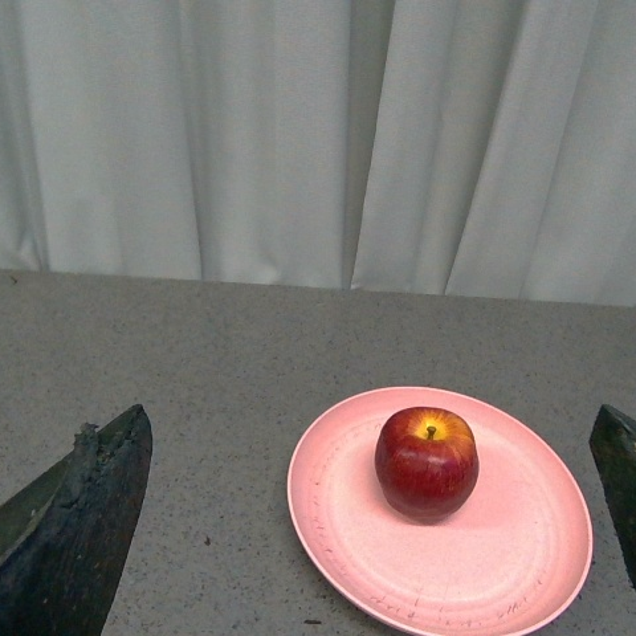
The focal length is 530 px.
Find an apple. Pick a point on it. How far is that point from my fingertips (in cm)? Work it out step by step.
Where the fingertips would meet: pixel (370, 421), depth ≈ 10.2 cm
Apple: pixel (425, 453), depth ≈ 36.6 cm
Ahead = object depth − fingertip depth = 36.6 − 10.2 = 26.4 cm
Right of the fingertips ≈ 6.5 cm
Down from the fingertips ≈ 7.0 cm
Total distance = √(ahead² + right² + down²) = √(26.4² + 6.5² + 7.0²) = 28.1 cm
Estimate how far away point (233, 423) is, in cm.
48.7
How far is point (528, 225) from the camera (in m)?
0.644
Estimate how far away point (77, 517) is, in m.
0.073
